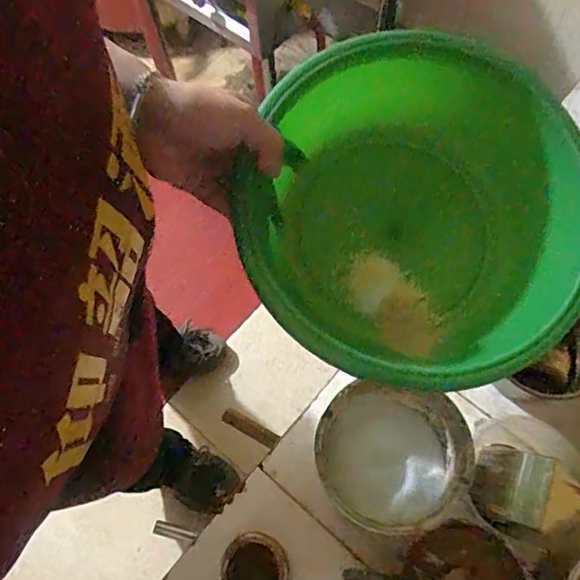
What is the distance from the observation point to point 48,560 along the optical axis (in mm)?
1096

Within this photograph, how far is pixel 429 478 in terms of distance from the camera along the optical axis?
19.89 inches

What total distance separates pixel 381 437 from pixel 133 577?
83.9 centimetres

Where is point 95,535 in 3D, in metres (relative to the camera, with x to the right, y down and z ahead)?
(-0.405, 0.510, 1.103)

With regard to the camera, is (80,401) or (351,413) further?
(351,413)

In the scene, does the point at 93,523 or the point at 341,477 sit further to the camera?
the point at 93,523

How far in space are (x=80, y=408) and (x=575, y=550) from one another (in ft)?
1.405

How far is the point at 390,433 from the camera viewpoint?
1.726 feet

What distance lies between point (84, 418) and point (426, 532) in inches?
12.82

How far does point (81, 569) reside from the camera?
1.104 metres

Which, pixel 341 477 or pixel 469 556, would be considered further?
pixel 341 477

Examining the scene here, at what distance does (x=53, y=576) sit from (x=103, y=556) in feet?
0.358

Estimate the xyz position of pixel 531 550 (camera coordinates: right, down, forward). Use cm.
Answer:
(20.8, 22.4, 45.7)

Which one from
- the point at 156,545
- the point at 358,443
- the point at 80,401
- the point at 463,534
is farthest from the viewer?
the point at 156,545

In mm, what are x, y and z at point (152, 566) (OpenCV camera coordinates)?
(-285, 573, 1099)

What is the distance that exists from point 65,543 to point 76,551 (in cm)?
2.8

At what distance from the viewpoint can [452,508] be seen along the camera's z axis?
19.36 inches

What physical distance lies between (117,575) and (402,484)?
2.796ft

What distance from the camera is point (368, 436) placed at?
0.534 meters

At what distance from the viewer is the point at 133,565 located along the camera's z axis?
1.103m

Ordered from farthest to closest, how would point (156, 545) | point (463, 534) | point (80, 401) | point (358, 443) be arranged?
point (156, 545)
point (358, 443)
point (463, 534)
point (80, 401)

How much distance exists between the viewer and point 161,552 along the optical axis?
110.2 cm

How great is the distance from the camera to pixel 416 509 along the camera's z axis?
505 millimetres
